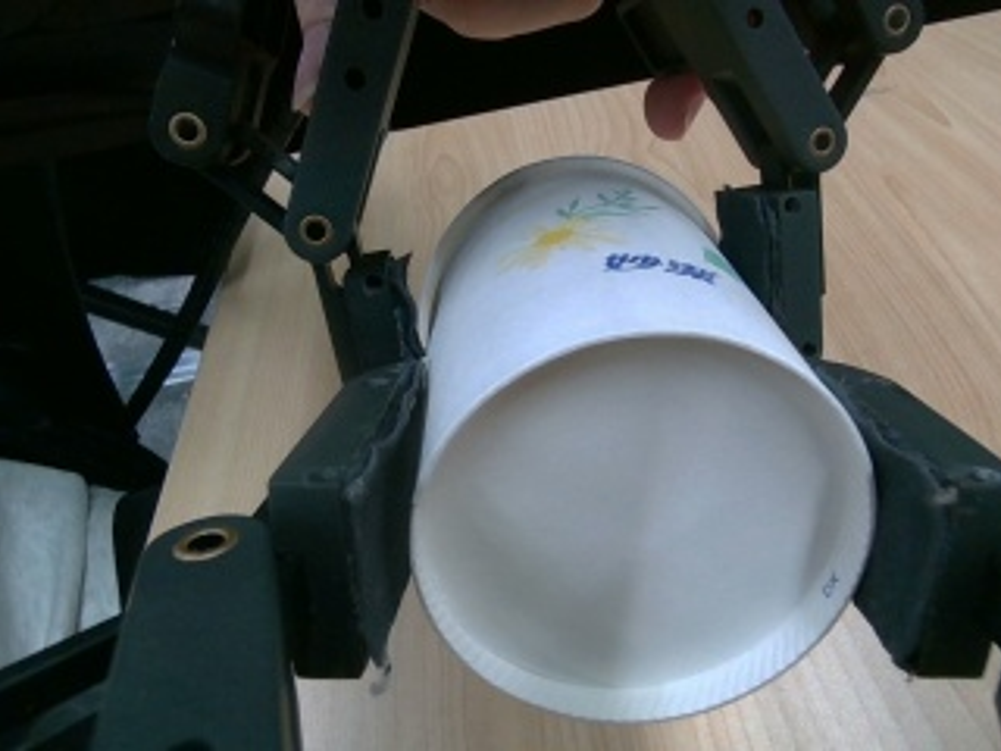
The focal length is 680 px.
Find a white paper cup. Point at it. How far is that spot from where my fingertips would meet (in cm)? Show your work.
Where the fingertips would meet: pixel (612, 415), depth ≈ 11.2 cm
White paper cup: pixel (645, 508), depth ≈ 7.6 cm
Forward = object depth − fingertip depth = 7.6 − 11.2 = -3.6 cm
Right of the fingertips ≈ 0.1 cm
Down from the fingertips ≈ 0.8 cm
Distance = √(forward² + right² + down²) = √((-3.6)² + 0.1² + 0.8²) = 3.7 cm
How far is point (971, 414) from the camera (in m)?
0.242
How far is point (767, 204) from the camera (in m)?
0.120
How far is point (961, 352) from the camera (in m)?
0.262
